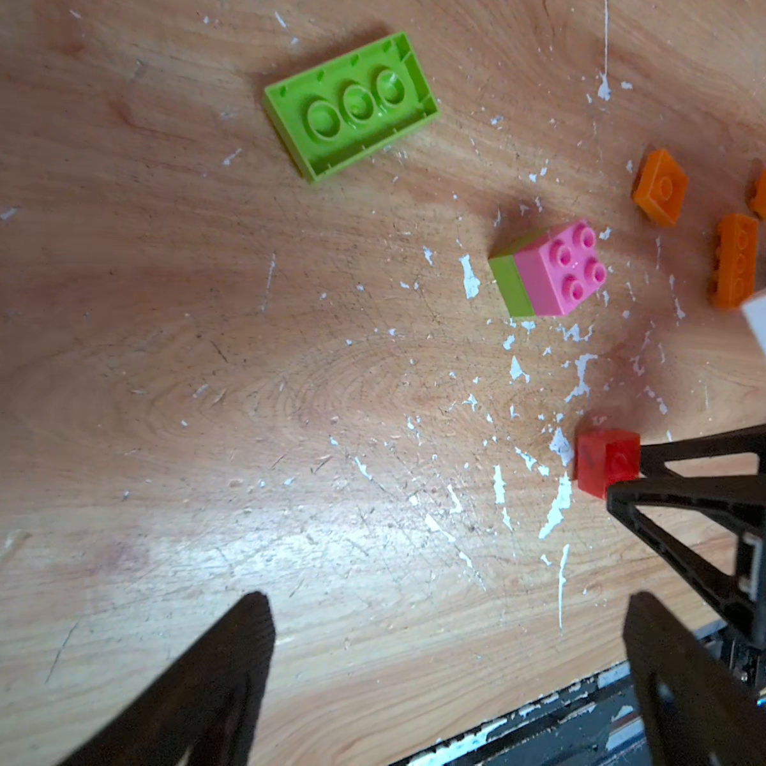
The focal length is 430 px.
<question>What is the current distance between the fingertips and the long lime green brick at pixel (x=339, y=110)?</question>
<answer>approx. 16.7 cm</answer>
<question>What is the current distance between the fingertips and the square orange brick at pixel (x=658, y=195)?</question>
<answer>approx. 26.2 cm</answer>
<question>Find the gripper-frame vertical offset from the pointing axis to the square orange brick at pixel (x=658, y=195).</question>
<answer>5.9 cm up</answer>
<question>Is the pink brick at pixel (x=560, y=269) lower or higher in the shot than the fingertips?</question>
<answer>higher</answer>
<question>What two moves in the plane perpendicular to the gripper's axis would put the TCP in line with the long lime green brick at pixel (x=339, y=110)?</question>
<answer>4.1 cm to the left, 9.7 cm up</answer>
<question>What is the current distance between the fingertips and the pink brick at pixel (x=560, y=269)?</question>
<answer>approx. 14.3 cm</answer>
